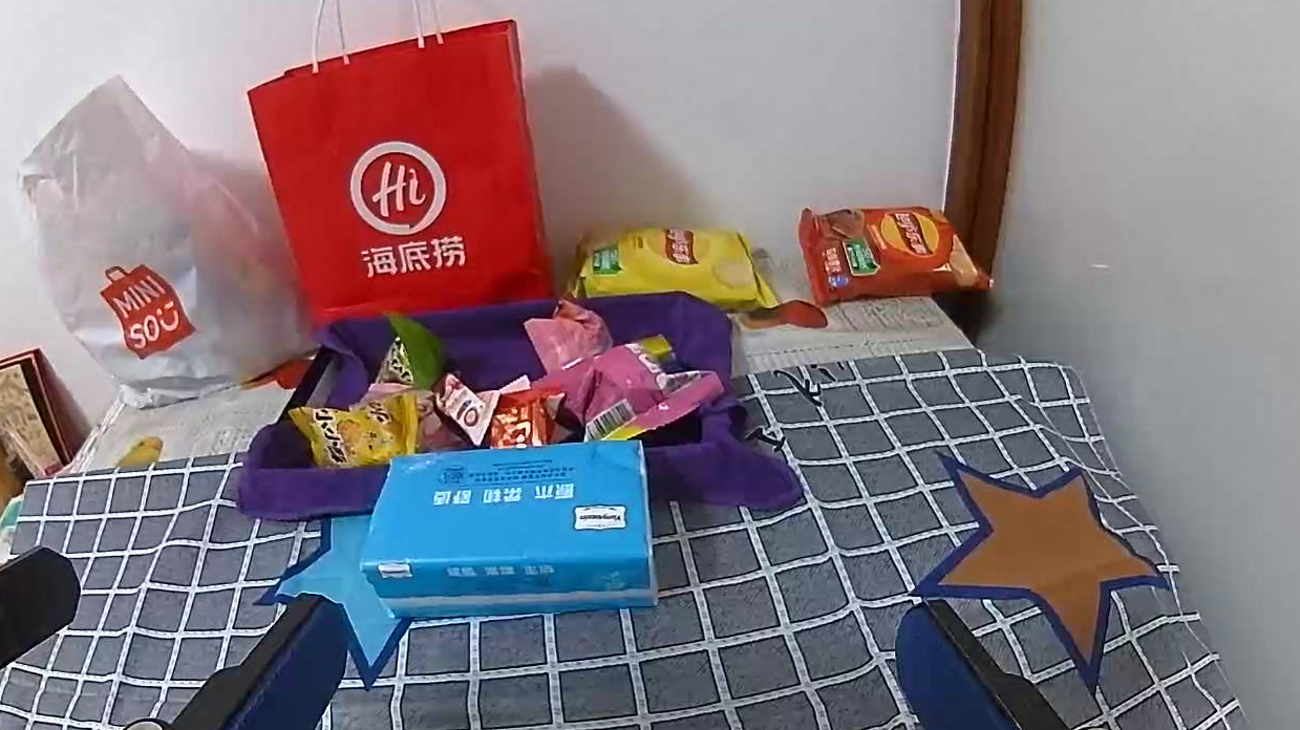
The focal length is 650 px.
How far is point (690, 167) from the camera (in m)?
0.629
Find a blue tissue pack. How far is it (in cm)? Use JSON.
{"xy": [536, 528], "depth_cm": 32.5}
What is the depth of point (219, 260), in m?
0.483
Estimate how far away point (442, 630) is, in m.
0.343
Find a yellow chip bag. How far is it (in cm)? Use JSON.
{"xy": [711, 267], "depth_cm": 58.5}
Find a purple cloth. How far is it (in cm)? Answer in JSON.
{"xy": [700, 456], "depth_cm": 39.1}
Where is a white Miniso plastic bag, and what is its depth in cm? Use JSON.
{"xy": [169, 281], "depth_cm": 46.4}
